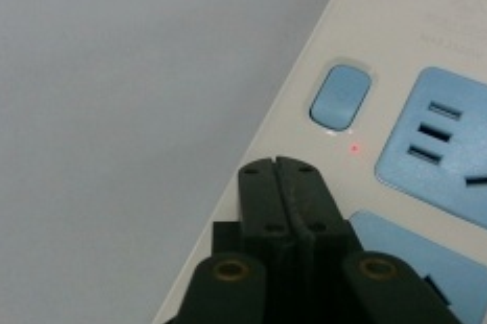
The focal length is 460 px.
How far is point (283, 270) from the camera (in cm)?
7.6
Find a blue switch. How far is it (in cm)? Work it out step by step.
Pixel: (339, 97)
Endpoints: (324, 127), (354, 67)
Size in the image = √((354 − 324)² + (127 − 67)²) = 67 px
True size ≈ 1.8 cm
Distance = focal length × true size ÷ size in the image = 460 × 1.8 ÷ 67 = 12.4 cm
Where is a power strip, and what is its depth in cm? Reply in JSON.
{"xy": [467, 113], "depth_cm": 11.0}
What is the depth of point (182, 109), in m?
0.160
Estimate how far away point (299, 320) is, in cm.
7.7
